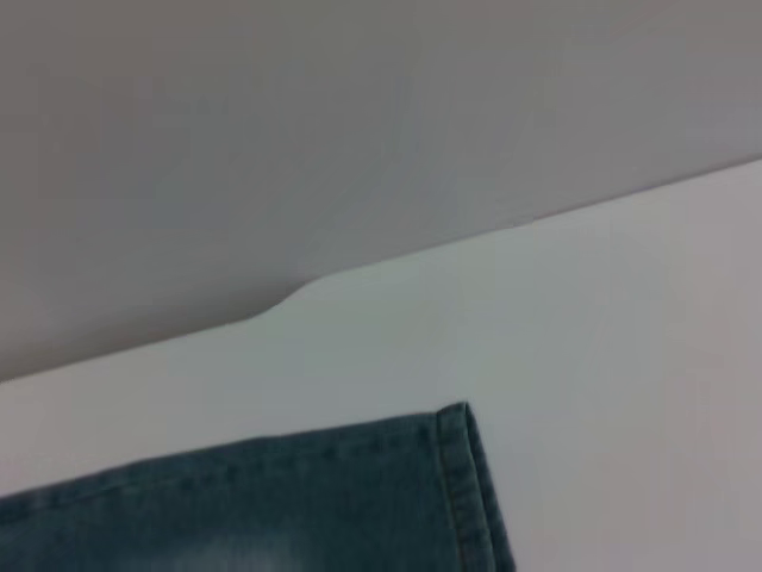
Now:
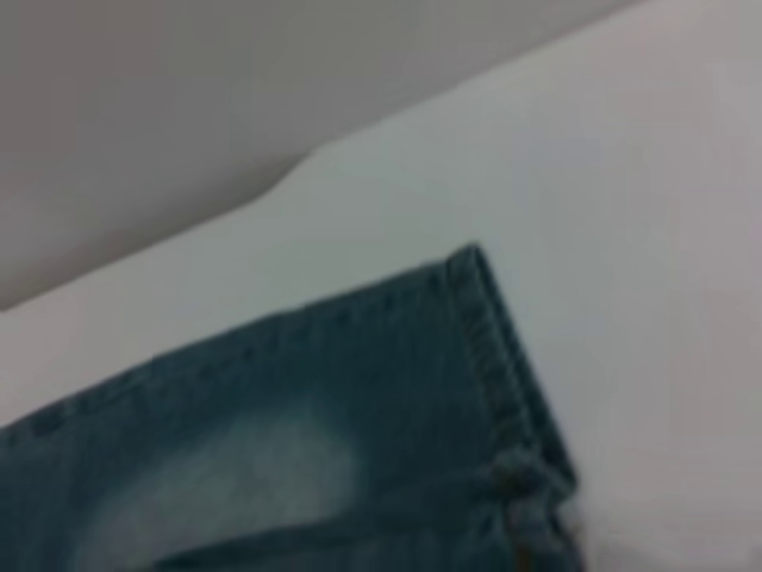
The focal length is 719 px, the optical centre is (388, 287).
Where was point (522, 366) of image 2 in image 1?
[498, 533]
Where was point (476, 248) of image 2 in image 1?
[466, 407]
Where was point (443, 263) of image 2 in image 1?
[434, 417]
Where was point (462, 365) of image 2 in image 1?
[442, 522]
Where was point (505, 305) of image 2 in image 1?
[487, 469]
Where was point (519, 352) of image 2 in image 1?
[497, 518]
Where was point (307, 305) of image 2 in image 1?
[296, 434]
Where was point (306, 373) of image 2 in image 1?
[288, 504]
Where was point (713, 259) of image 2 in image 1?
[677, 458]
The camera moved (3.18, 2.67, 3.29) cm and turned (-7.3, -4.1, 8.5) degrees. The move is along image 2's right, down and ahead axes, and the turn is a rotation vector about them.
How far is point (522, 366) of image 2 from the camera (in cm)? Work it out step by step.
In image 1: (498, 533)
Lens distortion: small
Without the rotation = (498, 533) rotated by (7.3, 4.1, -8.5) degrees = (575, 415)
Shift in x = 575 - 522 = 53 px
Pixels from centre = 575 - 388 = 187 px
Depth = (focal length × move right - pixels from centre × move ahead) / shift = (719 × 3.18 - 187 × 3.29) / 53 = (2286.42 - 615.23) / 53 = 1671.19 / 53 = 31.5 cm
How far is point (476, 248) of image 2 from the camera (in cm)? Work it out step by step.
In image 1: (466, 407)
Lens distortion: small
Without the rotation = (466, 407) rotated by (7.3, 4.1, -8.5) degrees = (527, 299)
Shift in x = 527 - 476 = 51 px
Pixels from centre = 527 - 388 = 139 px
Depth = (focal length × move right - pixels from centre × move ahead) / shift = (719 × 3.18 - 139 × 3.29) / 51 = (2286.42 - 457.31) / 51 = 1829.11 / 51 = 35.9 cm
